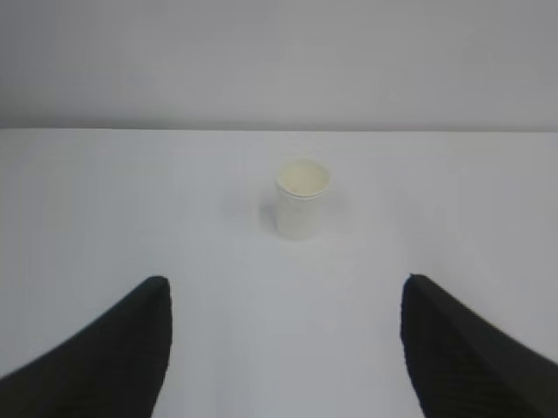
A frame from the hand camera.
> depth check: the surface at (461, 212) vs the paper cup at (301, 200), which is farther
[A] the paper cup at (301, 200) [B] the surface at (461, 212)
B
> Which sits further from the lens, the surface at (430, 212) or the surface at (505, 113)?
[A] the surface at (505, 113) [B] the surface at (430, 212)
A
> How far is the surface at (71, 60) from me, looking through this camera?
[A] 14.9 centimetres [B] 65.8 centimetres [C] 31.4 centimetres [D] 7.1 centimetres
B
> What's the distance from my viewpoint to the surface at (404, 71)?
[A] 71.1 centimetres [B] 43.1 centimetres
A
